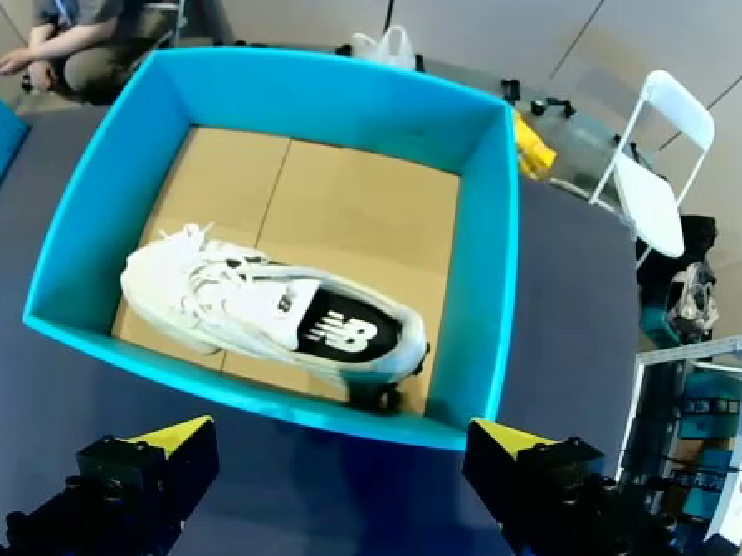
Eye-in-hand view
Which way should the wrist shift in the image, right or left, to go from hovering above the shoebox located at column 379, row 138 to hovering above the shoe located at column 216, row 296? left
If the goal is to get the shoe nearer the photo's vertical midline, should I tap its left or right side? left
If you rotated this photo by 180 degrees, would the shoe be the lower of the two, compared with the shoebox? no
